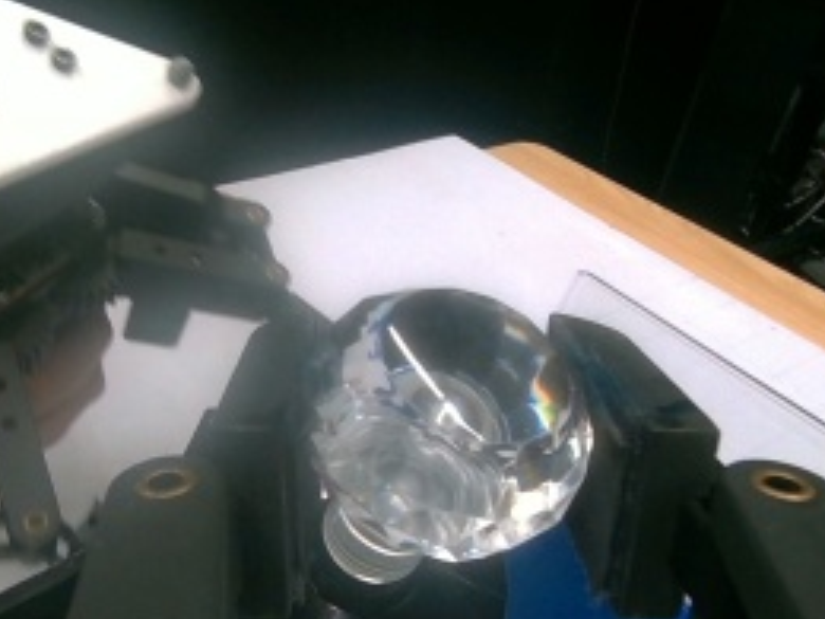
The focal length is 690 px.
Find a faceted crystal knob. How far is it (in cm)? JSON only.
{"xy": [448, 439], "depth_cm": 8.4}
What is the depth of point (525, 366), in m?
0.089
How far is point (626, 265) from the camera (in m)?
0.474
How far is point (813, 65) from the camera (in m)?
1.549
